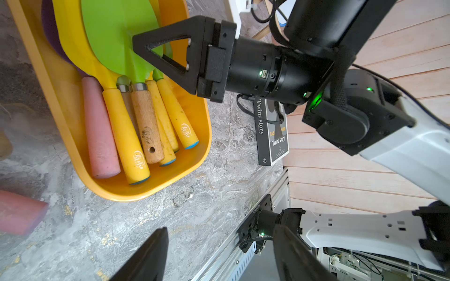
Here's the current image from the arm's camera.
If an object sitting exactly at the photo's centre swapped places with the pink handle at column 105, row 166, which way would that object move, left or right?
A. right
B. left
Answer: B.
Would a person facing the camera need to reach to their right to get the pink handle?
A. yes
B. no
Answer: A.
